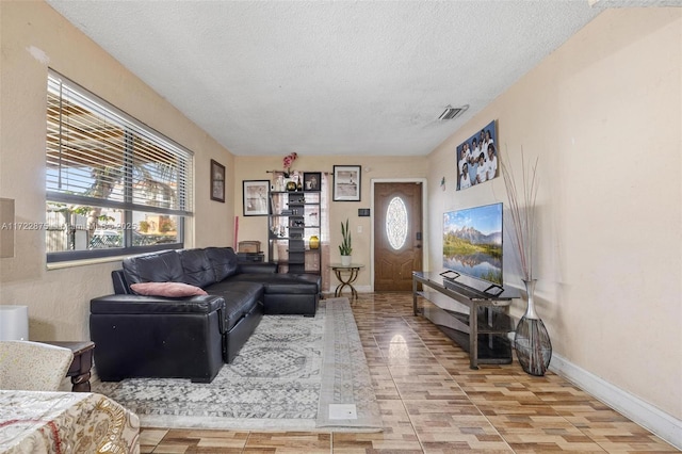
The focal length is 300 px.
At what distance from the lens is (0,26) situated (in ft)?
5.30

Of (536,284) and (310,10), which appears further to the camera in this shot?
(536,284)

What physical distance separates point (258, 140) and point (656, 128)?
4.28m

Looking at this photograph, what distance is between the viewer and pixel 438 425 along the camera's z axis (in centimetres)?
172

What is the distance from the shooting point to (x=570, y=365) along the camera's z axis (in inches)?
87.2

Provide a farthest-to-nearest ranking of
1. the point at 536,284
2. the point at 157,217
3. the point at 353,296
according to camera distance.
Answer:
1. the point at 353,296
2. the point at 157,217
3. the point at 536,284

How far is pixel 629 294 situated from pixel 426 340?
5.67 feet

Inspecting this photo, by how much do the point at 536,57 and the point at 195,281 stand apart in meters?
3.82

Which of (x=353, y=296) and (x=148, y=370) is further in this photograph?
(x=353, y=296)

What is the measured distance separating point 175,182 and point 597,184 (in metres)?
4.04

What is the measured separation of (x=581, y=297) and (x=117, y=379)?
3.40 metres

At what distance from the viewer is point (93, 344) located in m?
1.56

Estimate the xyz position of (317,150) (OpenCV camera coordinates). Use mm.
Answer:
(-417, -1326, 5164)

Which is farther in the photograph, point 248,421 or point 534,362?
point 534,362

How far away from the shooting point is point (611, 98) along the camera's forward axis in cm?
191

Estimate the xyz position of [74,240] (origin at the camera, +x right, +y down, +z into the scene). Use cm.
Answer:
(-196, 10, 218)

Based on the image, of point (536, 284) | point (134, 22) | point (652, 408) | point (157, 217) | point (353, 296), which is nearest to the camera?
point (652, 408)

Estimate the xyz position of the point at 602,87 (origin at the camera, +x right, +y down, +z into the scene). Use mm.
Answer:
(1731, -920, 1963)

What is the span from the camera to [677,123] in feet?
5.10

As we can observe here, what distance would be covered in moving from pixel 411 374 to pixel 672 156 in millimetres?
2096

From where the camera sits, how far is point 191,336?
208 centimetres

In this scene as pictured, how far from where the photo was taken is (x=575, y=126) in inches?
85.6

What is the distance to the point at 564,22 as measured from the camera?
2.04m
